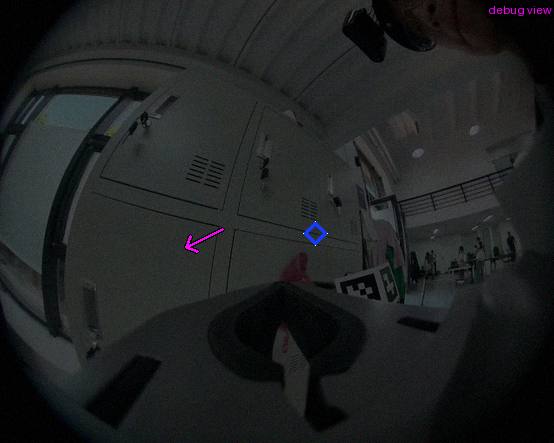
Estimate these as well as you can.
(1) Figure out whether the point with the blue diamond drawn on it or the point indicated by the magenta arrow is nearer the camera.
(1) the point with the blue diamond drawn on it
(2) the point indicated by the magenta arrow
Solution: (2) the point indicated by the magenta arrow
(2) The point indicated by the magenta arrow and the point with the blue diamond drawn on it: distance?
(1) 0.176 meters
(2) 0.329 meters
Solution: (2) 0.329 meters
